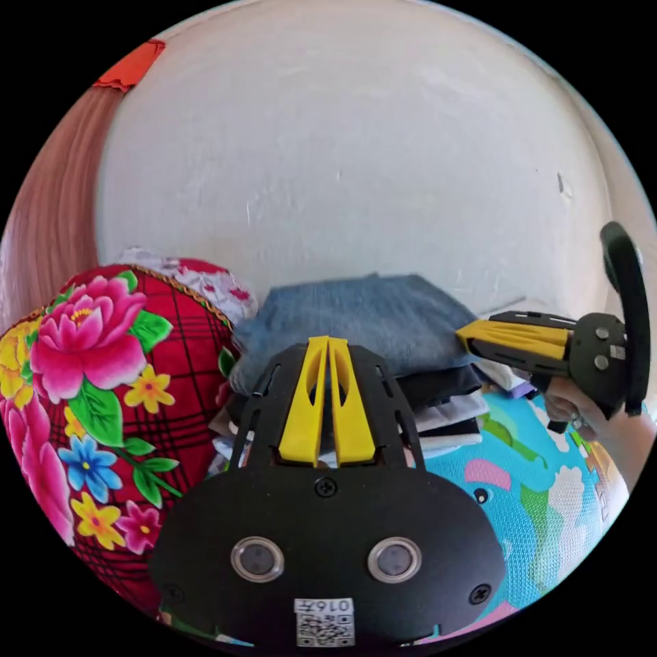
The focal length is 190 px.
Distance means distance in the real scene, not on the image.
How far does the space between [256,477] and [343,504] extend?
0.027m

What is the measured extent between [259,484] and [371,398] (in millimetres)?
55

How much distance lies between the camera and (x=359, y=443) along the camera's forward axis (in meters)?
0.064

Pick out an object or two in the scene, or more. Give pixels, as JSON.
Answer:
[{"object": "blue jeans", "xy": [363, 321]}, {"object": "white wall", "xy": [355, 157]}, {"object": "colourful play mat", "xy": [534, 493]}]

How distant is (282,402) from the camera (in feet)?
0.257

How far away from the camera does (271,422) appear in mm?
70

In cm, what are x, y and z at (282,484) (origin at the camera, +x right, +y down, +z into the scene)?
(-1.4, 4.3, 4.6)

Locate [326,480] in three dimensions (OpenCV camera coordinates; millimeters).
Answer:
(-1, 43, 48)

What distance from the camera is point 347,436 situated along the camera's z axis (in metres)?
0.066

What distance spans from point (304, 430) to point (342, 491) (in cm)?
2.9

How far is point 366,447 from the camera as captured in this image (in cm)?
6.3

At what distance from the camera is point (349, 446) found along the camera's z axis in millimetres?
63

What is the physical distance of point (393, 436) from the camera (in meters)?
0.065

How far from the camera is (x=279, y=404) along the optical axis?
0.253 feet
